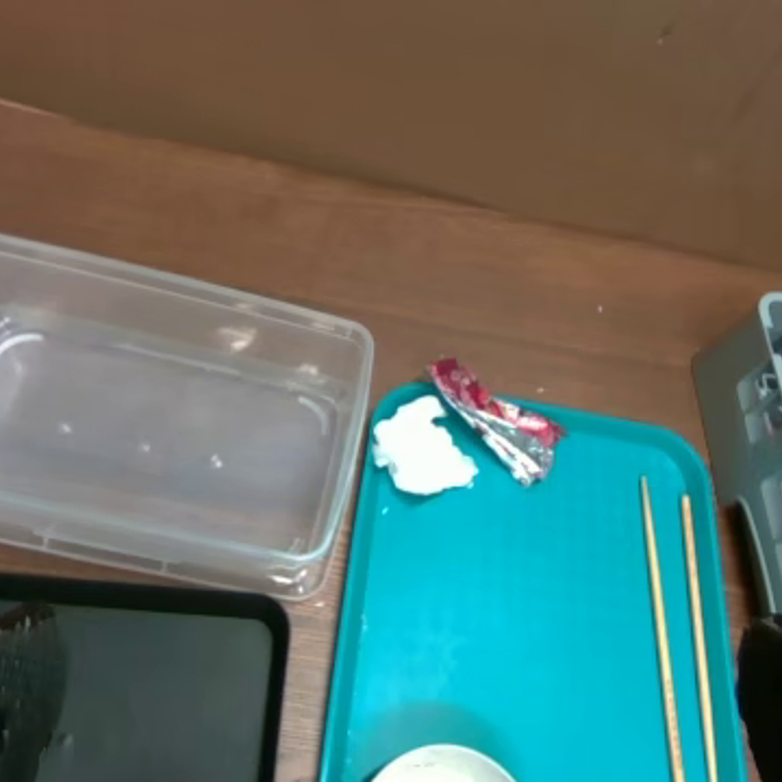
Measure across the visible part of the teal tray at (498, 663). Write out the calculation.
Actual span ~ 30.8 cm
Edges: (346, 591), (722, 591)
Apparent span = 722 - 346 = 376 px
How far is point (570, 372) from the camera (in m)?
0.670
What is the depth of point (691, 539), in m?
0.601
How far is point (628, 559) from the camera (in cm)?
58.4
